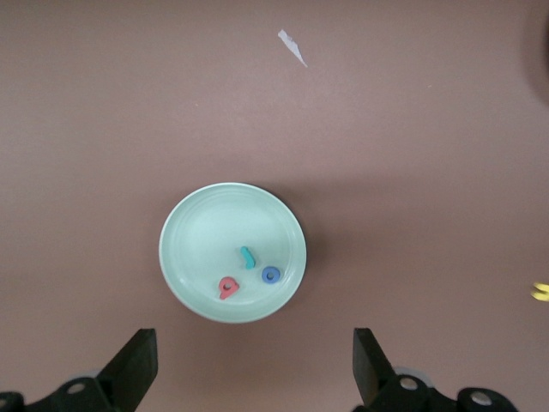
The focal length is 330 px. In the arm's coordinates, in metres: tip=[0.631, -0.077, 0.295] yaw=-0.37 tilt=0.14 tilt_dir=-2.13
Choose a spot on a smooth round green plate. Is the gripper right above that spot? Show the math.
Smooth round green plate: at (190, 257)
Going straight down, the gripper lands at: (275, 207)
Offset right in the image ≈ -0.122 m
Offset up in the image ≈ -0.070 m
Image right, in the arm's axes = (cos(yaw), sin(yaw)) = (cos(-0.37), sin(-0.37)) = (0.932, -0.362)
Image up, in the arm's axes = (-sin(yaw), cos(yaw)) = (0.362, 0.932)
Move = offset right × image right + offset up × image up = -0.122 × (0.932, -0.362) + (-0.070) × (0.362, 0.932) = (-0.139, -0.021) m
New position = tip + move = (0.631, -0.077) + (-0.139, -0.021) = (0.492, -0.098) m
Distance to move = √((-0.139)² + (-0.021)²) = 0.141 m
Lined up (within 0.02 m)? 0.141 ≥ 0.02, so no
